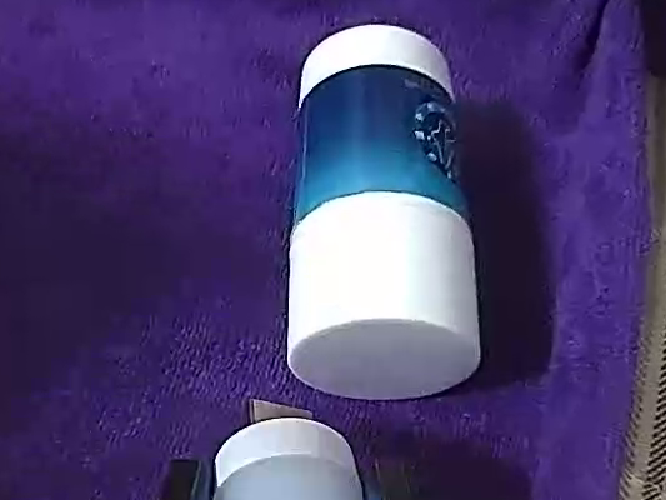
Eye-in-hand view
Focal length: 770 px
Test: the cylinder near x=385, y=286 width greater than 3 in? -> no
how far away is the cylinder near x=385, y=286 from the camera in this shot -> 5.1 in
